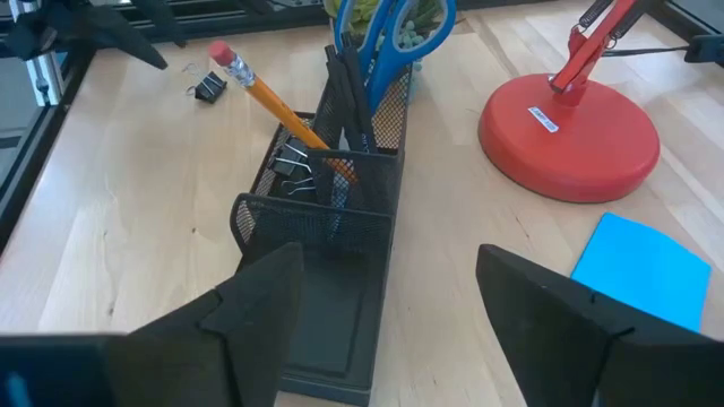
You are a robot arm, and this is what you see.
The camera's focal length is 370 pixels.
1. I need the actual distance from the spot at (606, 304) to the spot at (281, 187), not the on-screen one. (in cm) A rough figure will do.
25 centimetres
2. Depth to the spot at (206, 249), please. (in cm) A rough figure will do.
28 centimetres
3. Can you tell me which is farther away, the spot at (606, 304) or the spot at (281, 187)?
The spot at (281, 187)
4. Judge whether the spot at (692, 280) lies more than 20 centimetres away from the camera.
Yes
5. Depth to the spot at (206, 261), please. (in cm) A rough figure will do.
27 centimetres
6. please estimate depth for the spot at (420, 243)
(in cm) A rough figure will do.
28 centimetres
7. I want to know how far the spot at (513, 191) is from the camera. (in cm) A rough figure will do.
31 centimetres
8. Give the 3D distance separating the spot at (513, 191) and the spot at (420, 243). (in cm) A rough figure will do.
10 centimetres
